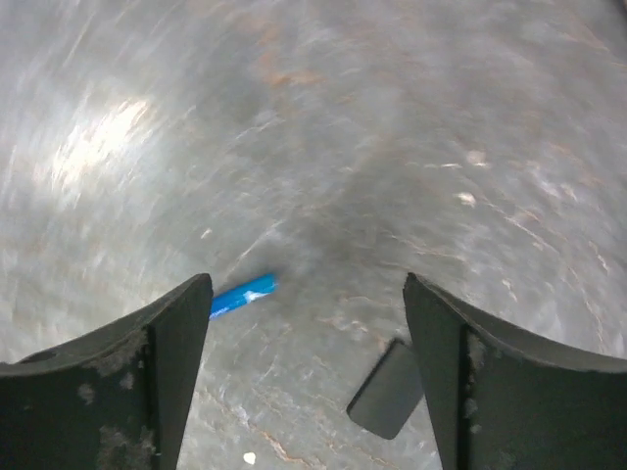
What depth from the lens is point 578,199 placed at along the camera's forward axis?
248 millimetres

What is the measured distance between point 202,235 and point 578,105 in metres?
0.24

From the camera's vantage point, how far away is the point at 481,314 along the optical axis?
0.330 feet

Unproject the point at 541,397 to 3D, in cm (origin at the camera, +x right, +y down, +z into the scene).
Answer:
(3.7, 2.6, 6.1)

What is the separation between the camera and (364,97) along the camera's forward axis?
0.21 meters

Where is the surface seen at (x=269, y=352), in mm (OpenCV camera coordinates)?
(-24, 67, 221)

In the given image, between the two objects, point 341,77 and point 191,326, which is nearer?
point 191,326

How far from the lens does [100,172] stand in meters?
0.19

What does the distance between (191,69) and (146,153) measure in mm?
49

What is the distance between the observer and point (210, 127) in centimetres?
19.9

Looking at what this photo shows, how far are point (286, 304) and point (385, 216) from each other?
76mm

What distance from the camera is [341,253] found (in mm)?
222

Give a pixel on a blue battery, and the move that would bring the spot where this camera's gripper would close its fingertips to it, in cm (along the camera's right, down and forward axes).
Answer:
(242, 294), offset (-3.6, 1.4, 6.0)

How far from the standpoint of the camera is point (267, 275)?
0.700 ft

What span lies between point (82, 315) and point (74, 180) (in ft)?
0.23

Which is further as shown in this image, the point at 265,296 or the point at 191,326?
the point at 265,296

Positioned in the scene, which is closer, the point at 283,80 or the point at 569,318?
the point at 283,80

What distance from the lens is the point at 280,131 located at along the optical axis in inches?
8.13
